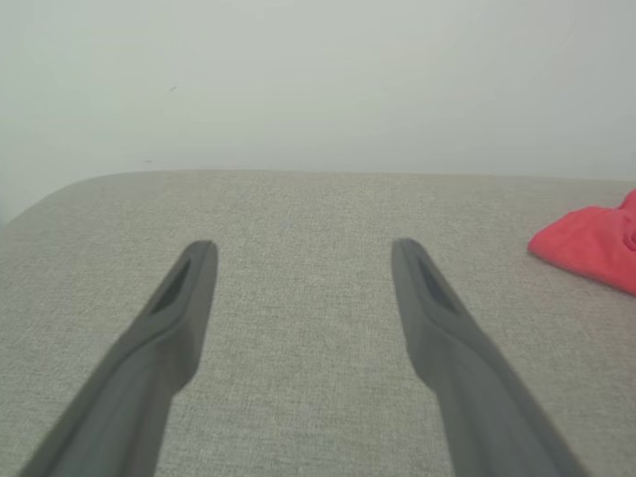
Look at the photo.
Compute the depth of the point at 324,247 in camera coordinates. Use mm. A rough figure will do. 331
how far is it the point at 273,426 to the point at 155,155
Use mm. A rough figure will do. 559
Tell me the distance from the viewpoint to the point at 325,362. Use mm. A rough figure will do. 242
